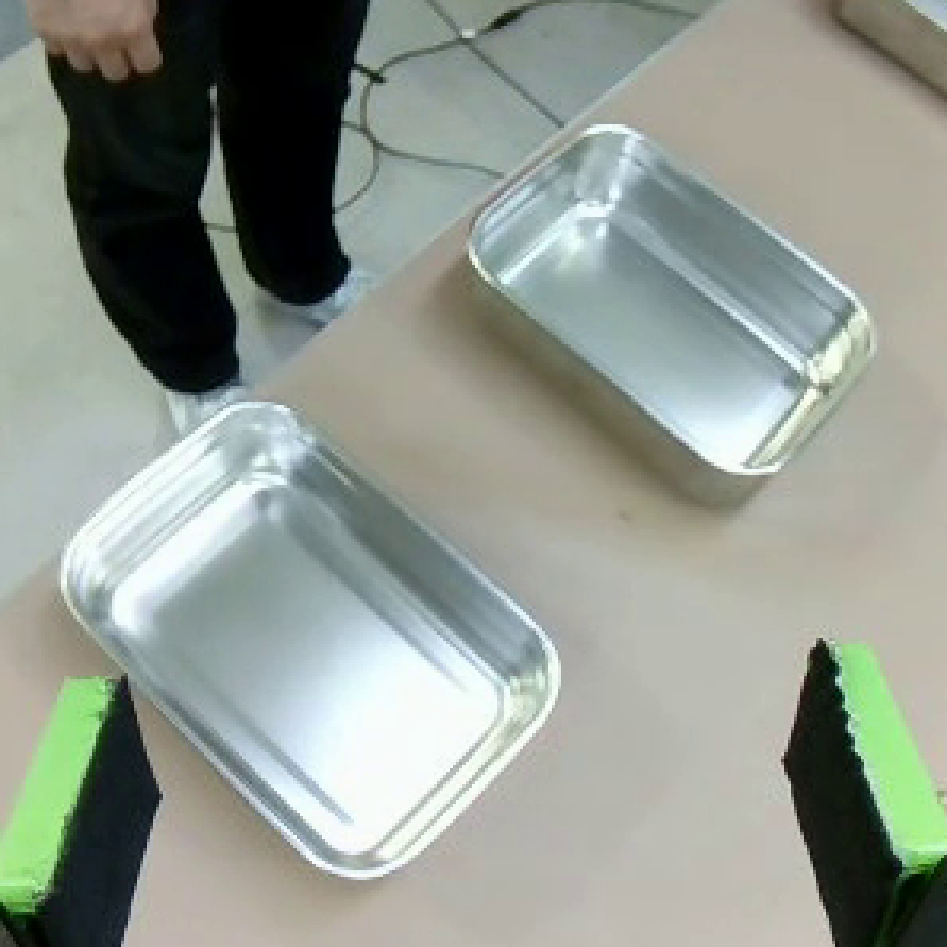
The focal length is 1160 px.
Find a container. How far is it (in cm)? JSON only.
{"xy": [690, 323], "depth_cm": 58.4}
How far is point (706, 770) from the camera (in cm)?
47.6
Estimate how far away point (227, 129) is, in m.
1.254
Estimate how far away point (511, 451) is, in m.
0.546
